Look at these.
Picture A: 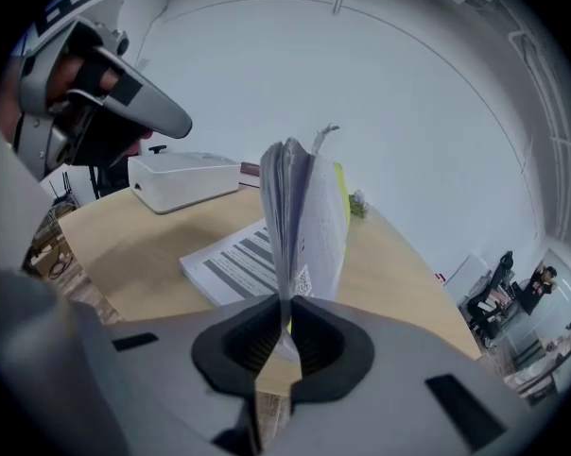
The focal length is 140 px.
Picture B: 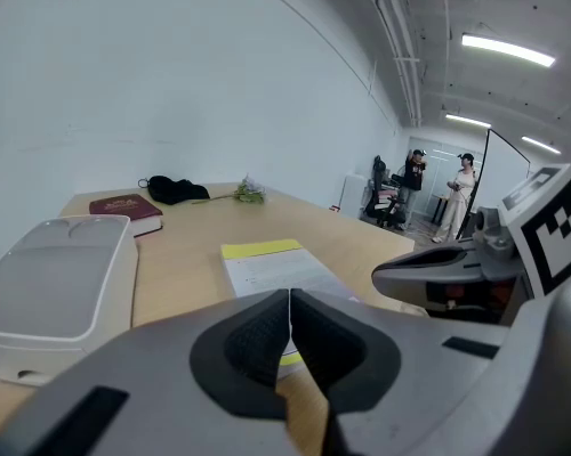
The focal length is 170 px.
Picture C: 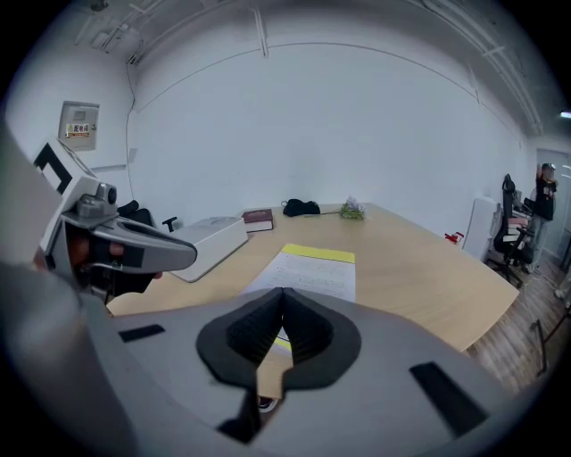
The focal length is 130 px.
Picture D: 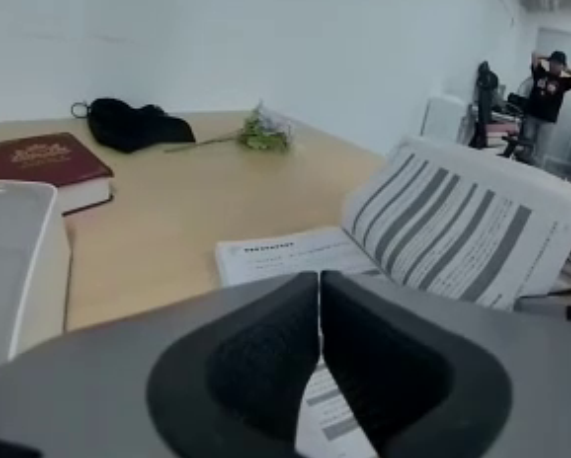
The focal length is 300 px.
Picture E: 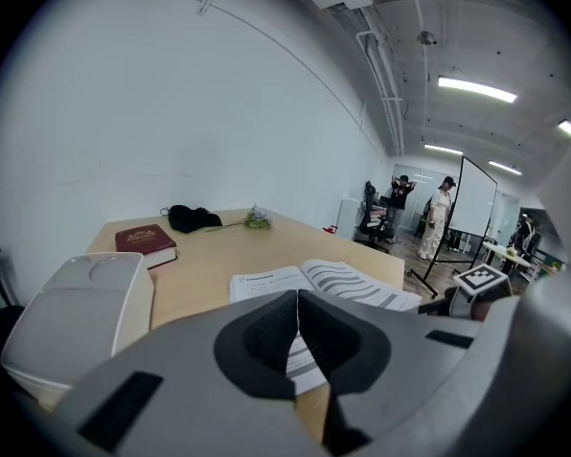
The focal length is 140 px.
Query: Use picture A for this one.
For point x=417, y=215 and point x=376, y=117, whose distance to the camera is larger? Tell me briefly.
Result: For point x=417, y=215 versus point x=376, y=117, the deeper object is point x=417, y=215.
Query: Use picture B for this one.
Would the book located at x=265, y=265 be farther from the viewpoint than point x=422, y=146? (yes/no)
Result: No
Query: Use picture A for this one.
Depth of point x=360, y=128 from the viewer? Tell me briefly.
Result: The distance between the lens and point x=360, y=128 is 74.1 cm.
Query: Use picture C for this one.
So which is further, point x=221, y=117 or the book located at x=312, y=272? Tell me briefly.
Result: Of the two, point x=221, y=117 and the book located at x=312, y=272, the farther is point x=221, y=117.
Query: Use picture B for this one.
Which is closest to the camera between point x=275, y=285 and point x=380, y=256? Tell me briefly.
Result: Comparing point x=275, y=285 with point x=380, y=256, the nearer to the camera is point x=275, y=285.
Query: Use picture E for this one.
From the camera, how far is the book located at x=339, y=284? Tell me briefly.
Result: The depth of the book located at x=339, y=284 is 31.6 cm.
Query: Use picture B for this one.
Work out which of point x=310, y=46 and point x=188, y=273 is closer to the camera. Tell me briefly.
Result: Comparing how far point x=310, y=46 and point x=188, y=273 are from the camera, the nearer is point x=188, y=273.
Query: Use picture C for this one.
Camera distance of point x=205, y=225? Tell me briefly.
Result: The camera sees point x=205, y=225 at a depth of 41.7 cm.
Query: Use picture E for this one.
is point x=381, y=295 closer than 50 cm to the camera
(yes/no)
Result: Yes
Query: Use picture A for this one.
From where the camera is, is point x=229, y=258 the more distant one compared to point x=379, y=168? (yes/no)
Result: No
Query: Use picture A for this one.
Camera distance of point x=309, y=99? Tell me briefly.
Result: The estimated depth of point x=309, y=99 from the camera is 70.5 cm.
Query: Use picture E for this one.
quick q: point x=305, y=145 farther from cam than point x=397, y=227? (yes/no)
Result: No
